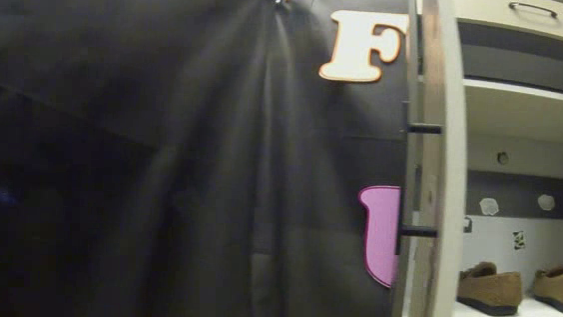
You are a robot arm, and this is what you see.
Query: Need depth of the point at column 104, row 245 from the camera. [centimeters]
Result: 43.4cm
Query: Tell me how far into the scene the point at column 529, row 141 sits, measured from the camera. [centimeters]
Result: 61.4cm
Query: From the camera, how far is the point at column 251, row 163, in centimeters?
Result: 83.5cm
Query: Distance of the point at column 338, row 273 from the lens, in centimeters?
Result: 80.2cm
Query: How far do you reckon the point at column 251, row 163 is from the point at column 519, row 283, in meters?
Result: 0.685m
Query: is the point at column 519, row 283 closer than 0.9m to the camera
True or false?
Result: True
